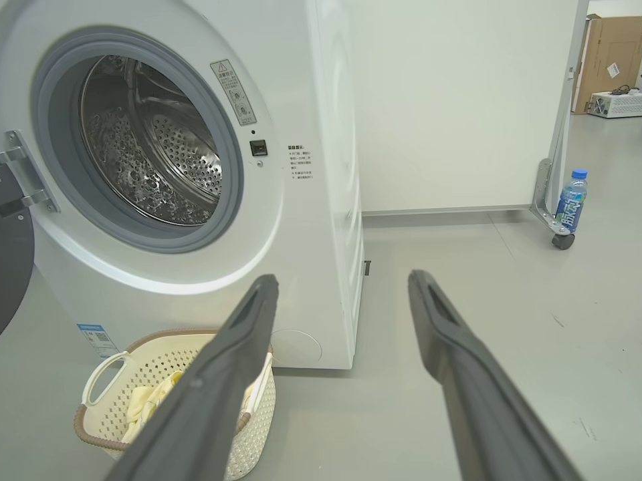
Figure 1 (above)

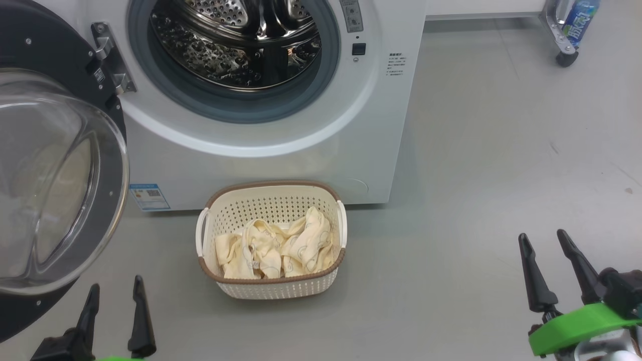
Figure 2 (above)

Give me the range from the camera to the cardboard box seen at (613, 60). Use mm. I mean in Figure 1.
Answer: Around 2327 millimetres.
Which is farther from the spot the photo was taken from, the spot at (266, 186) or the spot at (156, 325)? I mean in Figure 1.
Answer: Probably the spot at (156, 325).
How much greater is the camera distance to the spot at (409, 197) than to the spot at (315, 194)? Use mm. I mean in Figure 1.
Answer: That's about 650 millimetres.
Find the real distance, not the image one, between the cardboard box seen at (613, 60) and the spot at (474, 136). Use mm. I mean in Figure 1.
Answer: Around 2474 millimetres, point to point.
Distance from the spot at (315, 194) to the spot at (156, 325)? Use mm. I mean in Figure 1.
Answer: roughly 436 millimetres
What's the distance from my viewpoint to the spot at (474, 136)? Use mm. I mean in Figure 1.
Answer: I'd say 986 millimetres.
